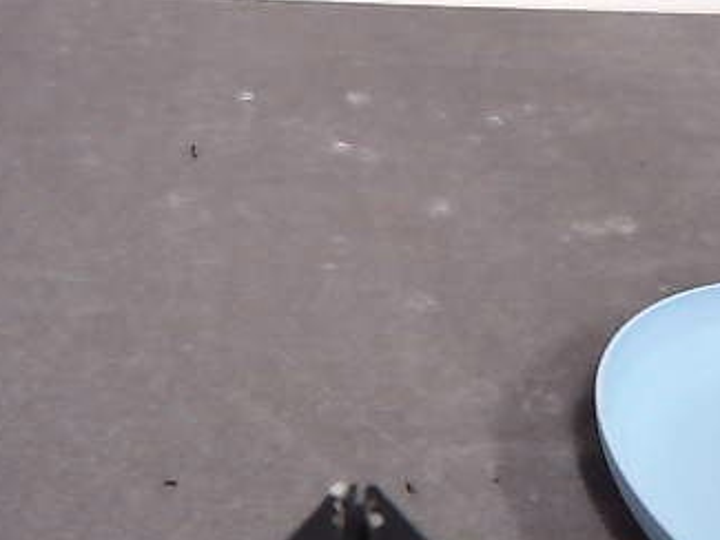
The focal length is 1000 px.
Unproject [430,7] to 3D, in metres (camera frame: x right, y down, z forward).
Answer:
(0.053, -0.195, 0.758)

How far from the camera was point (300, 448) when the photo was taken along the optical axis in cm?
31.7

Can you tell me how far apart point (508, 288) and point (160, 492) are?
0.589ft

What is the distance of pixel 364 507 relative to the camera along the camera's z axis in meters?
0.12

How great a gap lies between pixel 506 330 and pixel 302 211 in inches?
4.79

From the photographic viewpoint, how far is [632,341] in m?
0.35

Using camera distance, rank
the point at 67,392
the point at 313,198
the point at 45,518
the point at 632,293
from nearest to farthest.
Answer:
the point at 45,518 < the point at 67,392 < the point at 632,293 < the point at 313,198

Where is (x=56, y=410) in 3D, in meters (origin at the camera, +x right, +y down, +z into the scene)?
(-0.098, 0.046, 0.323)

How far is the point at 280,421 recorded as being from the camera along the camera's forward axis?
0.33 m

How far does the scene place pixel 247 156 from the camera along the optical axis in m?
0.51

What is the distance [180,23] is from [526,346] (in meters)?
0.41

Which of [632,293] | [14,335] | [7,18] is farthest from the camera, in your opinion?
[7,18]

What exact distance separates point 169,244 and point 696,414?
219mm

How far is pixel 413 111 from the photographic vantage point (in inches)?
22.82

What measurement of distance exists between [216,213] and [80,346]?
0.12m

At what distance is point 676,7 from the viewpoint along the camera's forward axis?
31.13 inches

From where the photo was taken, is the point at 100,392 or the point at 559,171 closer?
the point at 100,392

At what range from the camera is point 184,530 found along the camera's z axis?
0.28 m

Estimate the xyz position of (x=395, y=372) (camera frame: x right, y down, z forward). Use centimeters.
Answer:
(1.3, 3.7, 35.6)

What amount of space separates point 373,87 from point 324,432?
326 mm

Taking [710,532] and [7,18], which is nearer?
[710,532]

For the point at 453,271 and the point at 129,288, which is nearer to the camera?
the point at 129,288

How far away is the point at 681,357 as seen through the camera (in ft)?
1.18
